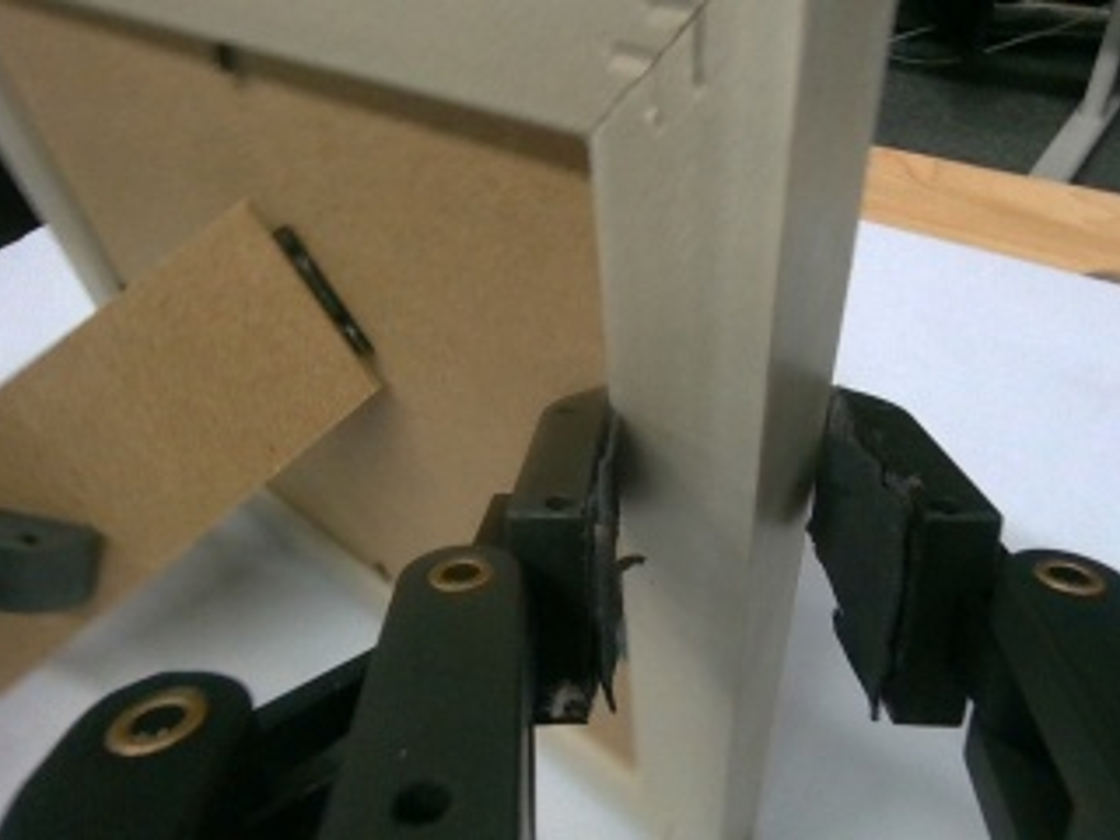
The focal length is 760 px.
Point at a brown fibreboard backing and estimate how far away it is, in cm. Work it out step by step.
Position in the image: (162, 411)
Endpoints: (21, 371), (168, 563)
Apparent size = √((168 - 21)² + (563 - 371)²) = 242 px
Actual size ≈ 5.6 cm
Depth = focal length · actual size / apparent size = 760 · 5.6 / 242 = 17.6 cm
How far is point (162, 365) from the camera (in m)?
0.179
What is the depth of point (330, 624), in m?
0.248
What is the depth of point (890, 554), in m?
0.078
